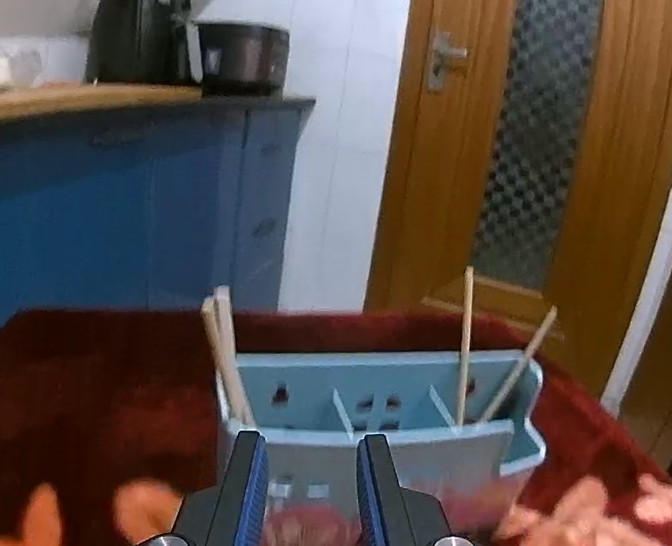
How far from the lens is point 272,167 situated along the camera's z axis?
1.480 metres

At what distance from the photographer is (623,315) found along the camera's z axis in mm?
1480

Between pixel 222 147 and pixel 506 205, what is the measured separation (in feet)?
2.783

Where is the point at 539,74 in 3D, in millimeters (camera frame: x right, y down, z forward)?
(587, -578, 1376)

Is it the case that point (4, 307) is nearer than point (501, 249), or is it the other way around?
point (4, 307)

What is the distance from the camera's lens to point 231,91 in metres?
1.374

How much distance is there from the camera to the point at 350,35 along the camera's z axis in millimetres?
1489

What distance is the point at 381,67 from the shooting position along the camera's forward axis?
149.6cm

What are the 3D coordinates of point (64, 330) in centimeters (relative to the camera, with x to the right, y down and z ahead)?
(-26.5, 5.3, 46.7)

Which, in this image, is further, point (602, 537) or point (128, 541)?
point (602, 537)

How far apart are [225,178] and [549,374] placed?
3.051 feet

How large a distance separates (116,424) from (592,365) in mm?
1572

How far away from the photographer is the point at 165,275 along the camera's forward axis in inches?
41.94

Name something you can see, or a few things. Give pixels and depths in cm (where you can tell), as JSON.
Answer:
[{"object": "pale blue utensil caddy", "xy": [397, 436]}, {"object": "red flowered cloth", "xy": [56, 428], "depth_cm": 33.7}, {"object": "wooden door", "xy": [543, 84], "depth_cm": 138.3}]

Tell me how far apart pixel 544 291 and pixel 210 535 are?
1.615 metres

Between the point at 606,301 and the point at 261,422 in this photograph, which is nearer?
the point at 261,422

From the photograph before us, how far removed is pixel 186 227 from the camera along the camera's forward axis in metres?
1.107

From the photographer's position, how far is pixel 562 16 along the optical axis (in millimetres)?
1301
